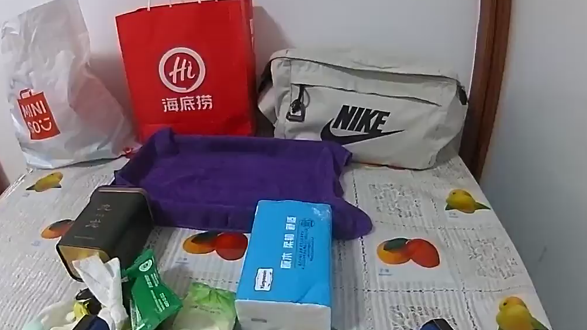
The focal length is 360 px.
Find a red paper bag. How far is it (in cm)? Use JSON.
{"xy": [187, 54], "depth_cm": 57.3}
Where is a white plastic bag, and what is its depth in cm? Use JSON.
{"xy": [67, 118], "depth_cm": 56.2}
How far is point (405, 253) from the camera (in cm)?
43.4
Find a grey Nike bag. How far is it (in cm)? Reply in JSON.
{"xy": [392, 113], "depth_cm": 56.2}
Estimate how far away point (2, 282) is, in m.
0.404
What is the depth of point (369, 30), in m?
0.641
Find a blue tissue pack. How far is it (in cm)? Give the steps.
Location: (285, 287)
Opposite edges: (242, 268), (330, 270)
Apparent size = √((330 − 242)² + (270 − 268)²) = 88 px
Actual size ≈ 8.6 cm
Distance from the camera = focal length × actual size / apparent size = 360 × 8.6 / 88 = 35.2 cm
